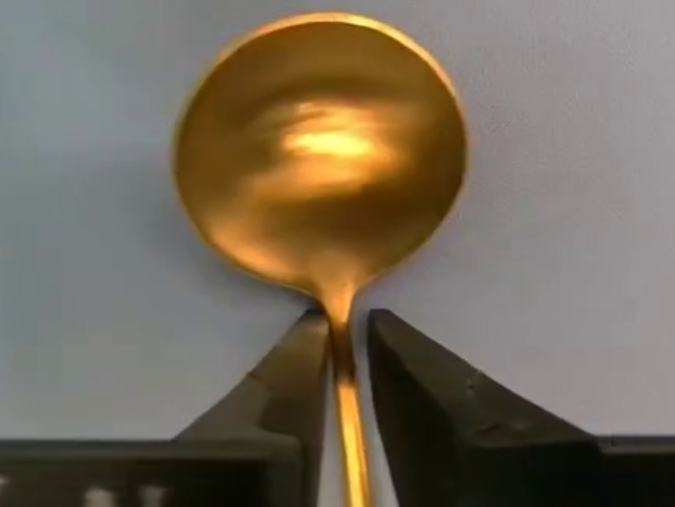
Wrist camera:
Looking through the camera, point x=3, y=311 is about 0.10 m away.
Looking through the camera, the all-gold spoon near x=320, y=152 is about 0.09 m away.
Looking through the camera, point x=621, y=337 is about 0.11 m away.
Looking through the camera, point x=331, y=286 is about 0.10 m away.
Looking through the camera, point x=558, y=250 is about 0.11 m away.
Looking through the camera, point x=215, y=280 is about 0.10 m away.
